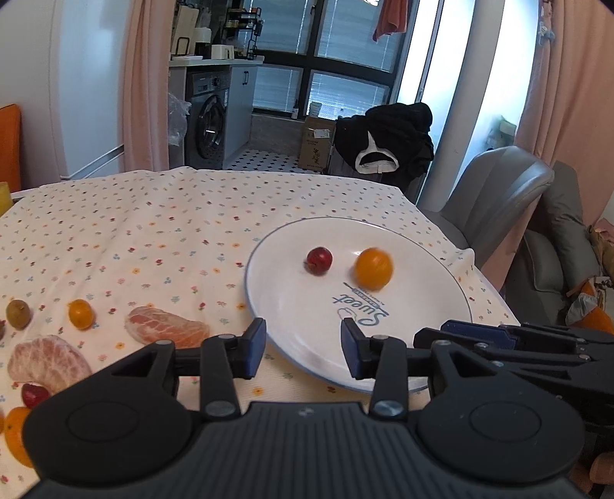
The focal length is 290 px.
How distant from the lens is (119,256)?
25.6 cm

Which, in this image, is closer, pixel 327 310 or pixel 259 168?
pixel 327 310

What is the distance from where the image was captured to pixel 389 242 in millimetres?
310

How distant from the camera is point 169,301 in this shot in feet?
0.753

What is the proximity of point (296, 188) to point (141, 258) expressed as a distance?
26.5 centimetres

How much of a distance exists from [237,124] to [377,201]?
2.093 meters

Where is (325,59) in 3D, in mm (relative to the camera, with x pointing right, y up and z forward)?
(174, 1727, 2192)

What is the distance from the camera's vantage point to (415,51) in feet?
5.745

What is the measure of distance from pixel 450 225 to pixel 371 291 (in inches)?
39.80

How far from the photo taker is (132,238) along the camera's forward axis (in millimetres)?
281

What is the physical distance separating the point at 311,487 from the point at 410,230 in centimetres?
39.8

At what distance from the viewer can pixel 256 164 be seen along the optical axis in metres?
2.351

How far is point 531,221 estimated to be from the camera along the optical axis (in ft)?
3.448

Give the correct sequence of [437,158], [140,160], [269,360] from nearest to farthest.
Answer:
[269,360] < [140,160] < [437,158]

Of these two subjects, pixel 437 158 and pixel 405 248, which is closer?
pixel 405 248

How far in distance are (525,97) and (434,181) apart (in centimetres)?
60.8

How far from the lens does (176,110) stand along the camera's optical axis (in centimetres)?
118.5

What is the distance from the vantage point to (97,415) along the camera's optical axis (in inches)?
1.78

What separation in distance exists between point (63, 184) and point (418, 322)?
0.572m

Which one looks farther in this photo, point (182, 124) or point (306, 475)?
point (182, 124)

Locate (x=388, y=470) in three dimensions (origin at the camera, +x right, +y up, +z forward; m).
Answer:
(0.015, -0.041, 0.040)

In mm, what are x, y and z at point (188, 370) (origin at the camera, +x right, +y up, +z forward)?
(-41, -41, 86)

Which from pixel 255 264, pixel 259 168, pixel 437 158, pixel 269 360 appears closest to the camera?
pixel 269 360
